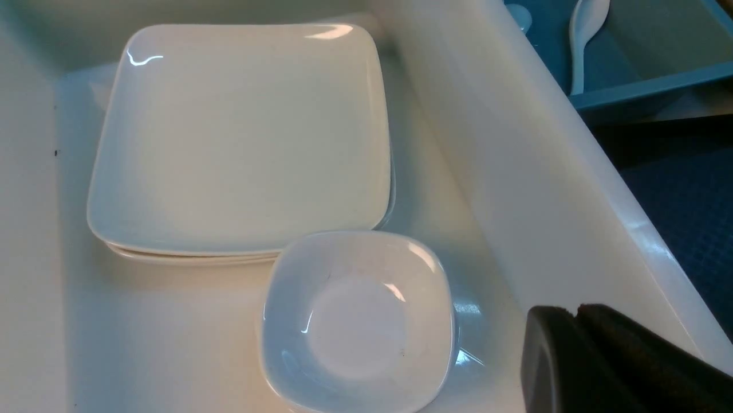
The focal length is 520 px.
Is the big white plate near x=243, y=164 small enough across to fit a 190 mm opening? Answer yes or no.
No
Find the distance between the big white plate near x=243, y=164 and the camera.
I'd estimate 44.7 cm.
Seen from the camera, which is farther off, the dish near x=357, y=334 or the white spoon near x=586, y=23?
The more distant is the white spoon.
